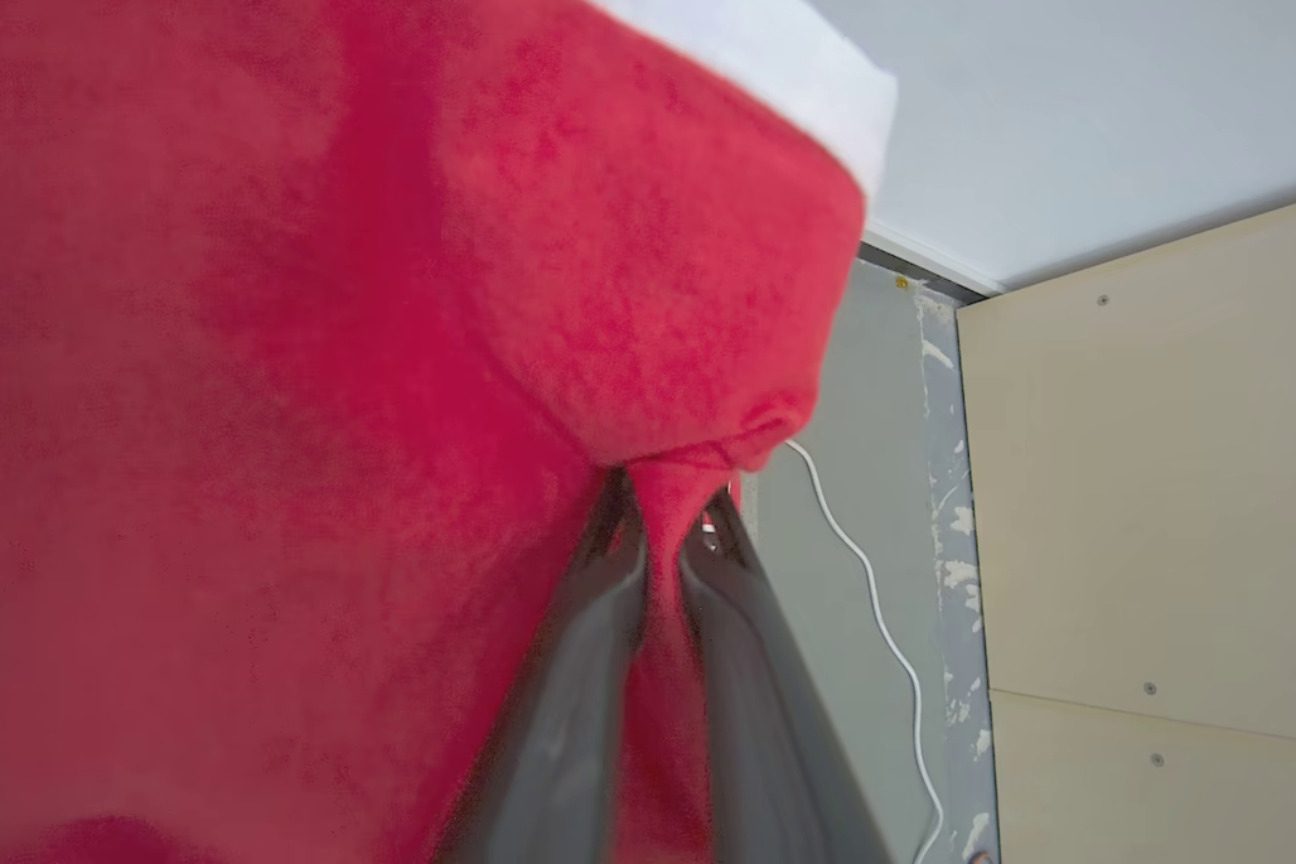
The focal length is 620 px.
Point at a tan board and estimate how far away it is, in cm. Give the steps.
Position in the image: (1229, 386)
Endpoints: (1224, 228), (1224, 725)
Size in the image = 725 − 228 = 497 px
Actual size ≈ 54.1 cm
Distance from the camera = focal length × actual size ÷ size in the image = 620 × 54.1 ÷ 497 = 67.5 cm
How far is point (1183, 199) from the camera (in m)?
0.667
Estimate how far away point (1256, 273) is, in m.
0.619
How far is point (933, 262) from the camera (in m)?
0.808
